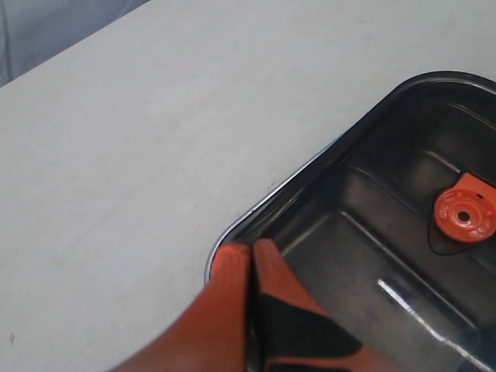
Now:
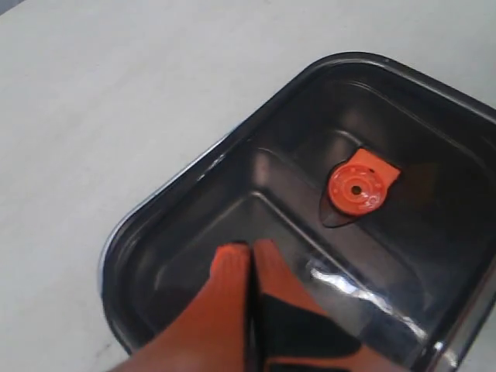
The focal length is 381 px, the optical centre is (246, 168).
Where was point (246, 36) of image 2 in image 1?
[334, 49]
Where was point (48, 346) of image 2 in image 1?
[132, 332]
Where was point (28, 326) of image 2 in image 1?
[115, 310]
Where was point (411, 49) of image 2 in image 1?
out of view
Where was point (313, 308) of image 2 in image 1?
on the gripper
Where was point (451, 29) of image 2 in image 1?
out of view
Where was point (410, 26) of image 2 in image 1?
out of view
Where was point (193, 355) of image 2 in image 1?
on the gripper
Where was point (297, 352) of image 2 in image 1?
on the gripper
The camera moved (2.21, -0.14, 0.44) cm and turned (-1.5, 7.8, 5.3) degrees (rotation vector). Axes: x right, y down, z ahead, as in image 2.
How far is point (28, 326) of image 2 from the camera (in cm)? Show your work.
Match in image 1: (115, 310)
Lens distortion: small
Corrected for the turn = (115, 310) rotated by (1.5, -7.8, -5.3) degrees = (70, 321)
Parallax in x = 70 - 28 = 42 px
Pixels from centre = 70 - 246 = -176 px
Depth = (focal length * move right - pixels from centre * move ahead) / parallax = (381 * 2.21 - (-176) * 0.44) / 42 = (842.01 - (-77.44)) / 42 = 919.45 / 42 = 21.9 cm
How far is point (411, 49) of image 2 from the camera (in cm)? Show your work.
Match in image 1: out of view, so can't triangulate
Depth ≈ 35.2 cm
